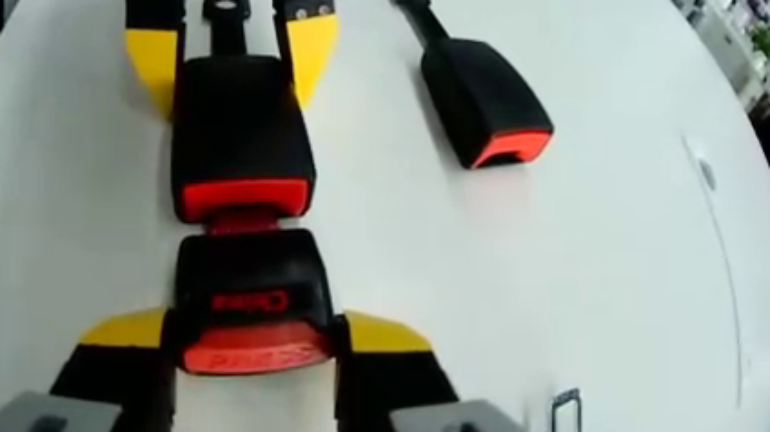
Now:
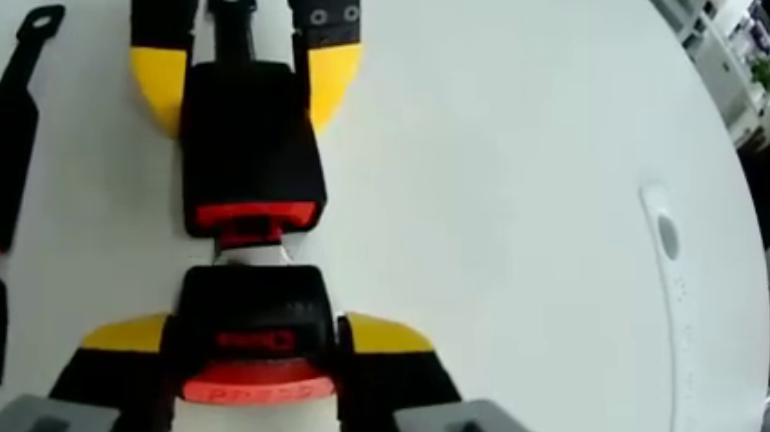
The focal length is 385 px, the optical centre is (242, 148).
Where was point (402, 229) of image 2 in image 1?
[565, 163]
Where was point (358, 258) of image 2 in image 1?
[550, 185]
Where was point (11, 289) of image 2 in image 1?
hidden
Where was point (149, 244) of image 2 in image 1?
[420, 188]
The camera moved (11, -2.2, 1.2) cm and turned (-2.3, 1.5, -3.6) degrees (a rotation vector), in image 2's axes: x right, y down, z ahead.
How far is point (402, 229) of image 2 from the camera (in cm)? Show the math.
Same point in image 1: (565, 163)
Lens distortion: too large to triangulate
Estimated depth ≈ 15.5 cm
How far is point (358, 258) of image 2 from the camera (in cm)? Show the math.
Same point in image 1: (550, 185)
Lens distortion: too large to triangulate
Estimated depth ≈ 14.8 cm
